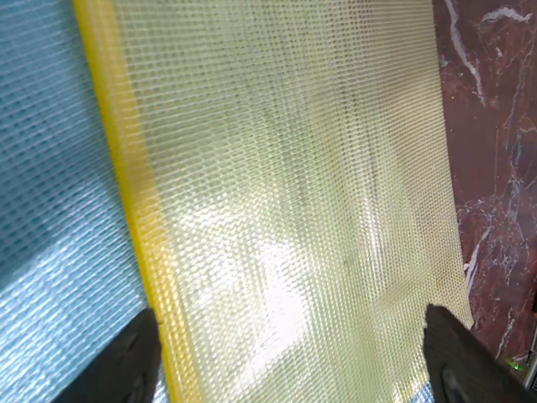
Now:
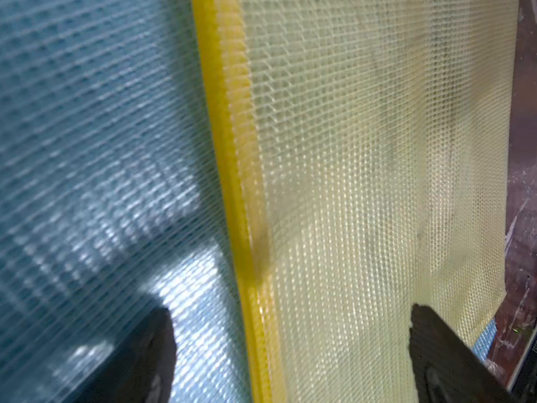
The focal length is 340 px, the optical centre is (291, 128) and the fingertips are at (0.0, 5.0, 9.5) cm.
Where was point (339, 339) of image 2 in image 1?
[259, 358]
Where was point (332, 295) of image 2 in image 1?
[247, 316]
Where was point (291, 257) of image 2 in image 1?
[197, 281]
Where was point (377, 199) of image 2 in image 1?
[289, 231]
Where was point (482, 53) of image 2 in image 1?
[398, 99]
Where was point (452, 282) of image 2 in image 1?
[400, 309]
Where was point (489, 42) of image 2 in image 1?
[406, 88]
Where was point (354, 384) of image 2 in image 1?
[282, 401]
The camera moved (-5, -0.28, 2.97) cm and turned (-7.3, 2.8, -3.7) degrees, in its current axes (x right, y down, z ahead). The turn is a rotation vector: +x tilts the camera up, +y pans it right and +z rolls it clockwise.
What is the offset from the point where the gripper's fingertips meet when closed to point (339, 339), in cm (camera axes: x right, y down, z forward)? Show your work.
In image 1: (259, 358)
Lens distortion: small
With the camera's turn undone = (259, 358) rotated by (7.3, -2.8, 3.7) degrees = (233, 298)
Parallax in x = 233 − 339 = -106 px
Pixels from centre = 233 − 291 = -58 px
Depth = (focal length × move right − pixels from centre × move ahead) ÷ parallax = (340 × (-5) − (-58) × 2.97) ÷ (-106) = (-1700 − (-172.26)) ÷ (-106) = -1527.74 ÷ (-106) = 14.4 cm
Right of the camera ≈ 2.0 cm
Down from the camera ≈ 8.4 cm
From the fingertips = (right, down, depth) − fingertips = (2.0, 8.4, 14.4) − (0.0, 5.0, 9.5) = (2.0, 3.4, 4.9) cm
Between the fingers? no
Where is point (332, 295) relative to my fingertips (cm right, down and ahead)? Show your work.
In image 1: (247, 316)
Lens distortion: small
With the camera's turn undone = (247, 316) rotated by (7.3, -2.8, 3.7) degrees = (223, 261)
Parallax in x = 223 − 332 = -109 px
Pixels from centre = 223 − 291 = -68 px
Depth = (focal length × move right − pixels from centre × move ahead) ÷ parallax = (340 × (-5) − (-68) × 2.97) ÷ (-109) = (-1700 − (-201.96)) ÷ (-109) = -1498.04 ÷ (-109) = 13.7 cm
Right of the camera ≈ 1.6 cm
Down from the camera ≈ 6.3 cm
From the fingertips = (right, down, depth) − fingertips = (1.6, 6.3, 13.7) − (0.0, 5.0, 9.5) = (1.6, 1.3, 4.2) cm
Between the fingers? no
